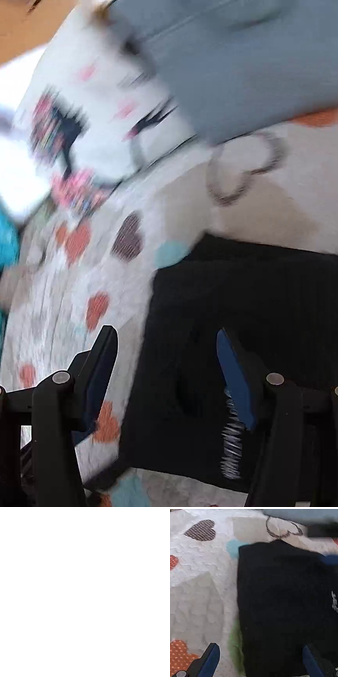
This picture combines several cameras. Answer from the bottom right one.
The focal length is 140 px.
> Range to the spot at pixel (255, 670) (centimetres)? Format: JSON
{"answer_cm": 12.7}
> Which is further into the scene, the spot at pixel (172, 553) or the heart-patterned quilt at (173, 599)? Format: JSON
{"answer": "spot at pixel (172, 553)"}
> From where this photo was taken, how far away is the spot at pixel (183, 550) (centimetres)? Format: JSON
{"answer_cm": 23.7}
